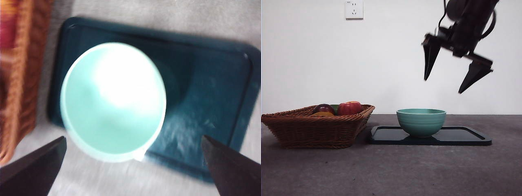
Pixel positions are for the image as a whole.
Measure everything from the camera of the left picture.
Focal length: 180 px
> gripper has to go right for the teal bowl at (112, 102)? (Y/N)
N.
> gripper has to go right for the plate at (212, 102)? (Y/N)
Y.
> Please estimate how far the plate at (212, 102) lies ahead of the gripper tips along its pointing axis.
The plate at (212, 102): 93 millimeters.
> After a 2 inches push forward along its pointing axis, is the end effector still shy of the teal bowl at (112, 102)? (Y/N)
Y.
